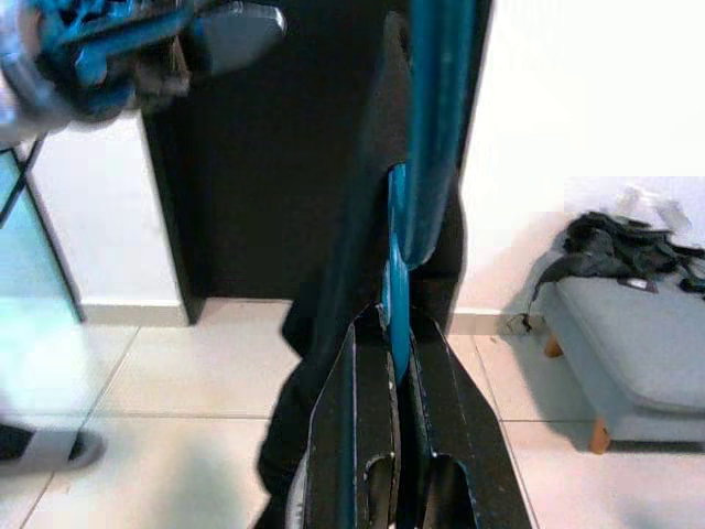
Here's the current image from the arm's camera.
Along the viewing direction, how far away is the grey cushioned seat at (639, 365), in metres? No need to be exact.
It's about 0.88 metres away.
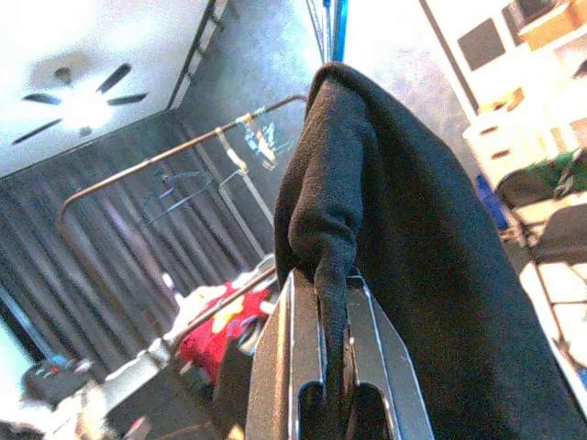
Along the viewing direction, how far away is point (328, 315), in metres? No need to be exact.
It's about 0.08 metres away.
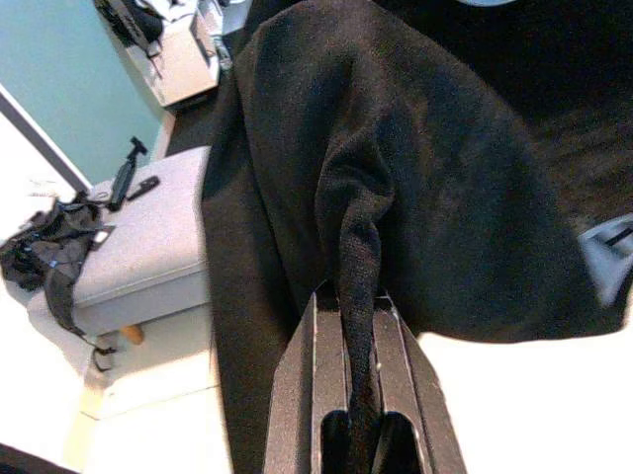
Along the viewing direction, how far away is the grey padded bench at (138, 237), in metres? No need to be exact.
It's about 0.99 metres away.
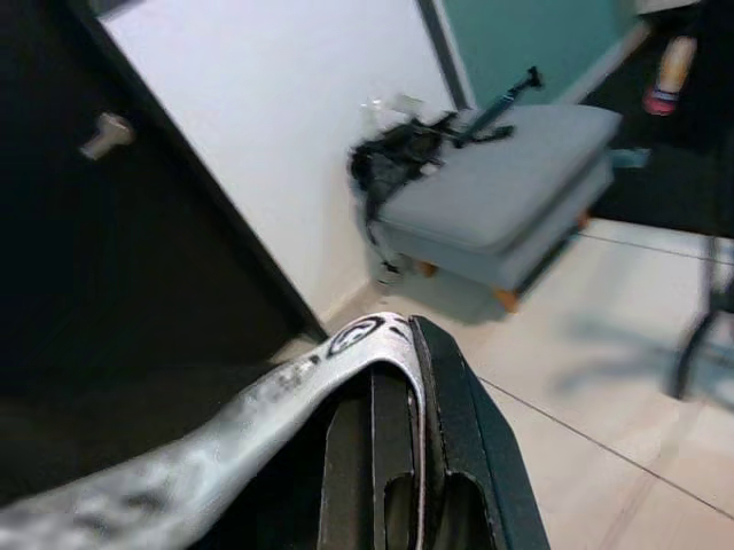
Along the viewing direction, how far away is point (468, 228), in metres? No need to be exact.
It's about 0.97 metres away.
